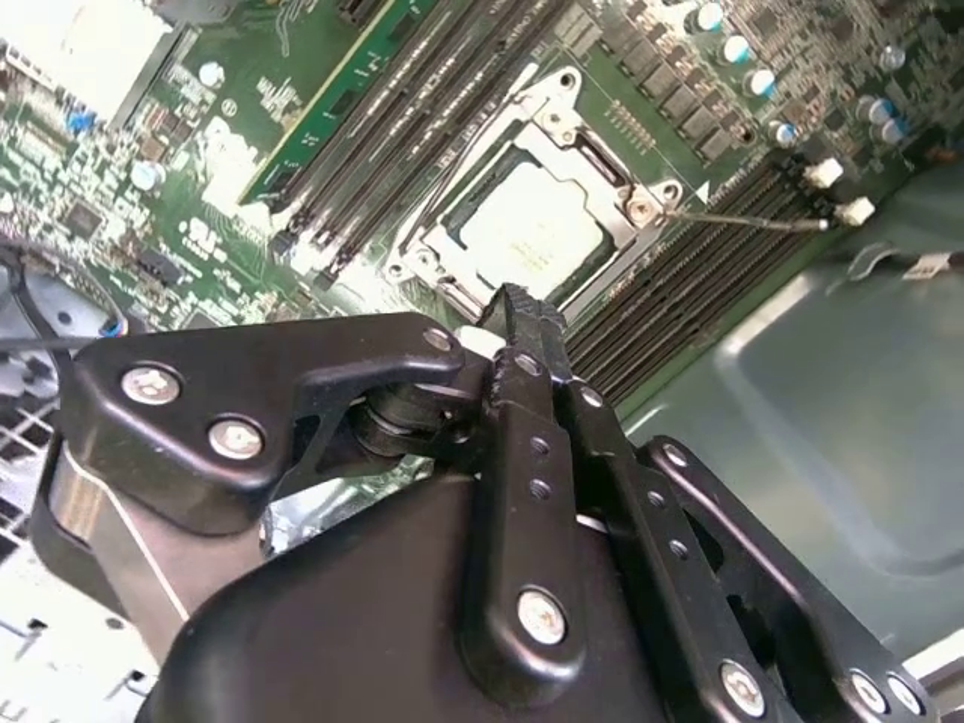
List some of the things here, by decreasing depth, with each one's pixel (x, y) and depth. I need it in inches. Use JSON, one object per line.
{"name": "green motherboard", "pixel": [283, 160], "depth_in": 7.7}
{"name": "green RAM module", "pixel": [392, 26], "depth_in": 7.1}

